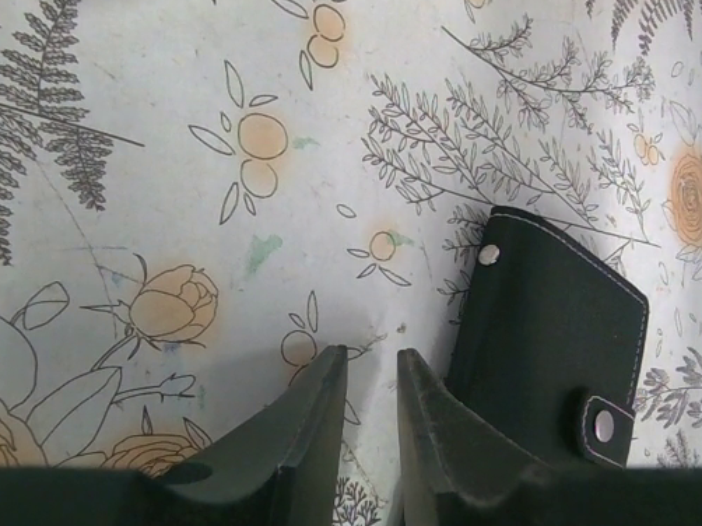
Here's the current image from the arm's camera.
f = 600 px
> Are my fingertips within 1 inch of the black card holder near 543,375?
No
